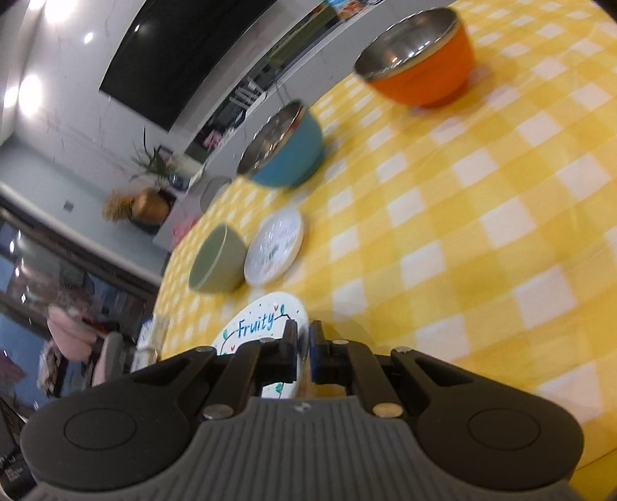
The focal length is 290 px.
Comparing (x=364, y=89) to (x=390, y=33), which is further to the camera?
(x=364, y=89)

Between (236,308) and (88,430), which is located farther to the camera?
(236,308)

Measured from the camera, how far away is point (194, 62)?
4.401 feet

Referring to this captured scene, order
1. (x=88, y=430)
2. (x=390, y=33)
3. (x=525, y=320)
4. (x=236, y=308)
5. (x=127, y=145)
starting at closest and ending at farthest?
1. (x=88, y=430)
2. (x=525, y=320)
3. (x=390, y=33)
4. (x=236, y=308)
5. (x=127, y=145)

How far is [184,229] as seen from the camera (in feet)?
6.704

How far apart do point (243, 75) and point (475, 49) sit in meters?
1.687

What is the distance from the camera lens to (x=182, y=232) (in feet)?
6.650

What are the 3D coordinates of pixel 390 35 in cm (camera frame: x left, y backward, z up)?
(-9.1, -22.7, 23.7)

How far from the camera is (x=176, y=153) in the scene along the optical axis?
6.278 feet

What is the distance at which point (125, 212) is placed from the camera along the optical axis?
7.139 feet

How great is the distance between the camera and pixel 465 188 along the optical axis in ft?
0.556

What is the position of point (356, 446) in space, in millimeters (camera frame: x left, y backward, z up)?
(-10, -45, -35)

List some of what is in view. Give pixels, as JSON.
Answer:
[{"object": "plate", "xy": [262, 320]}]

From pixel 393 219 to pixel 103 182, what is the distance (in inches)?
107.44

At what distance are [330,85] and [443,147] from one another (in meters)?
1.451

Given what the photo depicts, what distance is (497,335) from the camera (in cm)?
11.7

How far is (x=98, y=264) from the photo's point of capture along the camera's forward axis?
2.210 metres

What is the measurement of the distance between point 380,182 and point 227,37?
163.2cm
